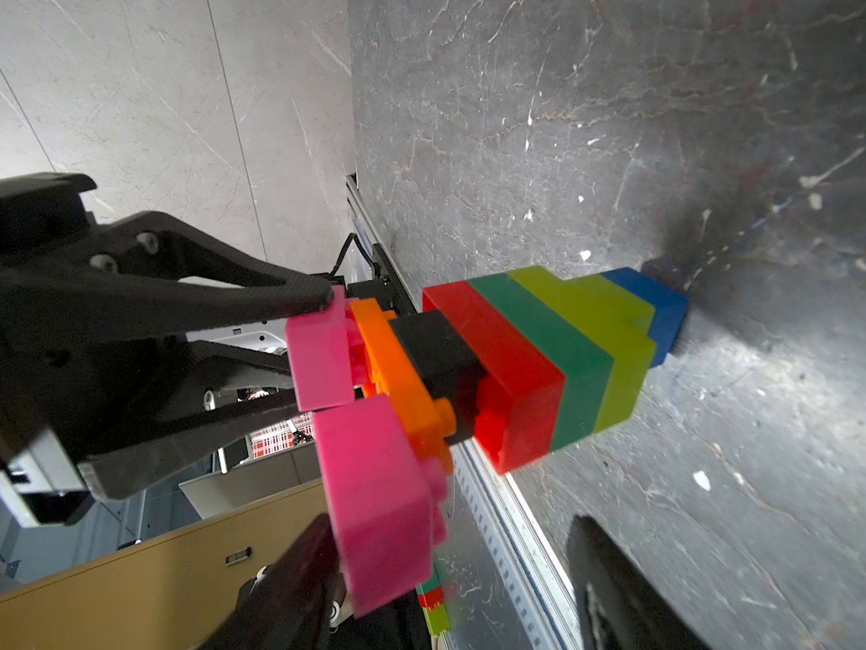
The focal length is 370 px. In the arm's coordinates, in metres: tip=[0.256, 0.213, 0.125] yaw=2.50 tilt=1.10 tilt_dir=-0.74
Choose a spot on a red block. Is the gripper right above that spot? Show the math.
Red block: at (518, 446)
Going straight down, the gripper lands at: (462, 532)
Error right in the image: about -0.021 m (measured in the arm's xy plane; from this camera angle, the point appears right of the landing spot)
Error up in the image: about -0.002 m
Image right, in the arm's axes = (cos(yaw), sin(yaw)) = (cos(2.50), sin(2.50)) = (-0.801, 0.598)
Image up, in the arm's axes = (-sin(yaw), cos(yaw)) = (-0.598, -0.801)
Move = error right * image right + error up * image up = -0.021 * (-0.801, 0.598) + (-0.002) * (-0.598, -0.801) = (0.018, -0.011) m
Target = tip + move = (0.256, 0.213) + (0.018, -0.011) = (0.274, 0.202) m
Distance to move = sqrt(0.018^2 + (-0.011)^2) = 0.021 m
Lined up (within 0.02 m)? 0.021 >= 0.02, so no
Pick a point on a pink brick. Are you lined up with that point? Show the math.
Pink brick: at (385, 492)
Going straight down, the gripper lands at: (462, 532)
Error right in the image: about -0.007 m
Error up in the image: about 0.013 m
Image right, in the arm's axes = (cos(yaw), sin(yaw)) = (cos(2.50), sin(2.50)) = (-0.801, 0.598)
Image up, in the arm's axes = (-sin(yaw), cos(yaw)) = (-0.598, -0.801)
Move = error right * image right + error up * image up = -0.007 * (-0.801, 0.598) + 0.013 * (-0.598, -0.801) = (-0.002, -0.015) m
Target = tip + move = (0.256, 0.213) + (-0.002, -0.015) = (0.254, 0.198) m
Distance to move = sqrt((-0.002)^2 + (-0.015)^2) = 0.015 m
Lined up (within 0.02 m)? 0.015 < 0.02, so yes
